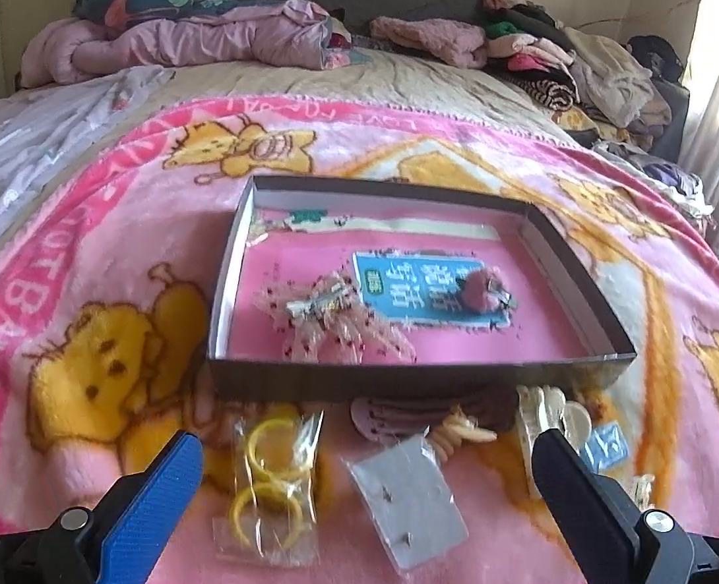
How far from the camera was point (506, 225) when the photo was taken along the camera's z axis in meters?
0.430

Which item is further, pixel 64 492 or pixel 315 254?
pixel 315 254

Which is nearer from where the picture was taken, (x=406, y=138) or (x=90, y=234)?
(x=90, y=234)

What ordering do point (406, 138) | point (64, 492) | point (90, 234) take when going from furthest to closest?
point (406, 138)
point (90, 234)
point (64, 492)

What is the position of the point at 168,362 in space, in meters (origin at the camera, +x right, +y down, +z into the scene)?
(-0.125, 0.044, 0.242)

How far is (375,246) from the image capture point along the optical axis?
370 millimetres

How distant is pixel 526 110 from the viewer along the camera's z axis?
40.40 inches

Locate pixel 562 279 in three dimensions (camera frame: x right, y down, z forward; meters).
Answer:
(0.197, -0.015, 0.360)

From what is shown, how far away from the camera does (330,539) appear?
181mm

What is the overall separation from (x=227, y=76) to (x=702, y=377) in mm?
1169

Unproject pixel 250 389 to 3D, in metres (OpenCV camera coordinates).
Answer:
(-0.063, 0.056, 0.225)

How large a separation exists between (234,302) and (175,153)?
32.7 cm

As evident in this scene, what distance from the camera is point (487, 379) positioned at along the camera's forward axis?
0.239 meters

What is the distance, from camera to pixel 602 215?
54.8 centimetres

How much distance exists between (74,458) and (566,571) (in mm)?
287

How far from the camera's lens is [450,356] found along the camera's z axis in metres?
0.280

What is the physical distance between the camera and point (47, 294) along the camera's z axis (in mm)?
277

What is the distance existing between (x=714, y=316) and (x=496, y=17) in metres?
1.759

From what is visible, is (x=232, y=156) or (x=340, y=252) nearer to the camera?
(x=340, y=252)

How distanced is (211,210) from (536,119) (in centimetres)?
94.8

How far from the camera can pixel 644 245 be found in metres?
0.494

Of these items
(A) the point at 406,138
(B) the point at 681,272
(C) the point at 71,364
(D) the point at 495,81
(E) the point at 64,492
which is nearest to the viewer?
(E) the point at 64,492

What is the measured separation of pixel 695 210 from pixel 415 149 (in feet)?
3.964
